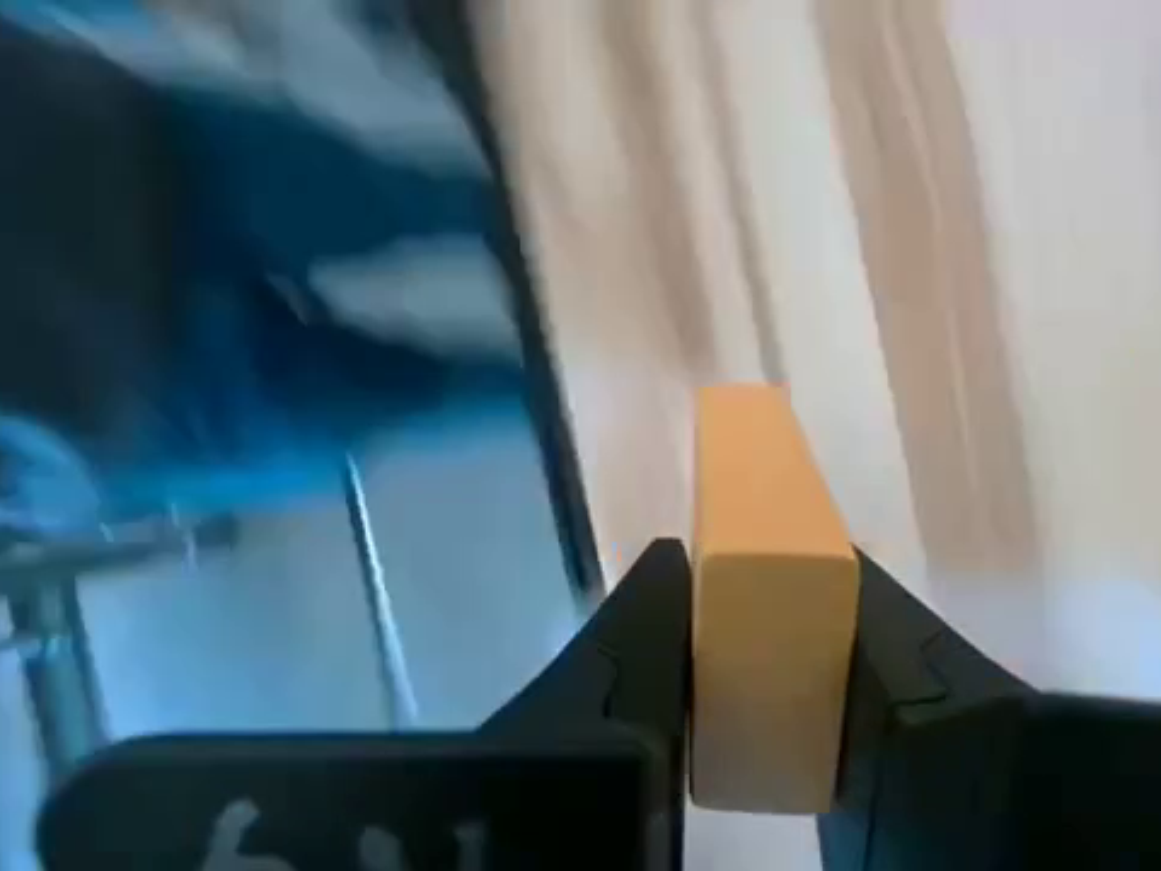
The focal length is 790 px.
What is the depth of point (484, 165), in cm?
34.1
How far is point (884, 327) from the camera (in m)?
0.249
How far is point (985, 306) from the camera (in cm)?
23.0
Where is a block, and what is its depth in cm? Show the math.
Pixel: (765, 593)
Opposite edges: (692, 598), (857, 598)
Span in pixels = 857 - 692 = 165 px
Real span: about 1.5 cm
Distance = focal length * real span / span in pixels = 790 * 1.5 / 165 = 7.2 cm
